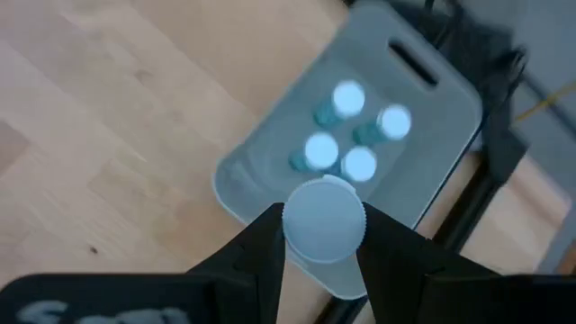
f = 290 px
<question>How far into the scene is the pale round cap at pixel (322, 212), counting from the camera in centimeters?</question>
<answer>8.9</answer>
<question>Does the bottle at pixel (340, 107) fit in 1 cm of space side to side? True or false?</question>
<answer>False.</answer>
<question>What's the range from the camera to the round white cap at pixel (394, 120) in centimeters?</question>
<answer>23.5</answer>
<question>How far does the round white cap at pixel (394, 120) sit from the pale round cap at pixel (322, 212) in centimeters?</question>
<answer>17.2</answer>
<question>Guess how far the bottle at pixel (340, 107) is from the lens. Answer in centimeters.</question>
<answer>22.7</answer>
